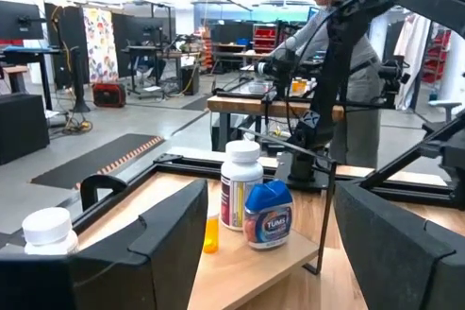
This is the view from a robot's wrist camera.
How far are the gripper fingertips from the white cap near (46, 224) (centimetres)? That's about 31.6 cm.
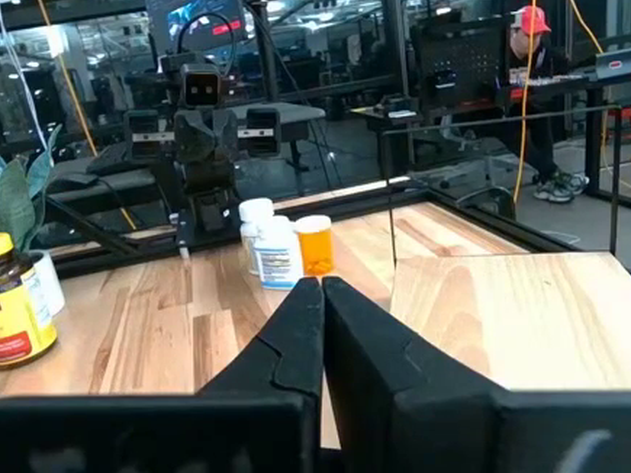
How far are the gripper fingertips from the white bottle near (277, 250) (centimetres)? That's about 44.3 cm.
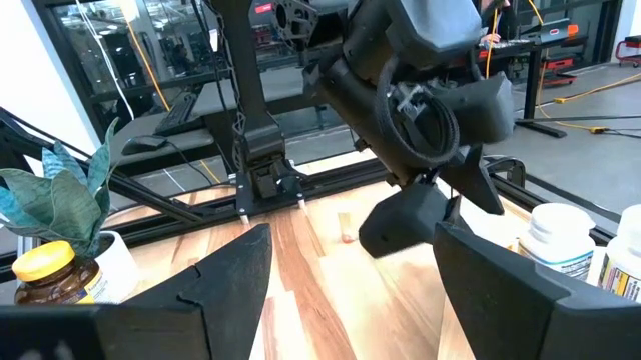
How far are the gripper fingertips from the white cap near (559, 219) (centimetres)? That's about 21.6 cm.
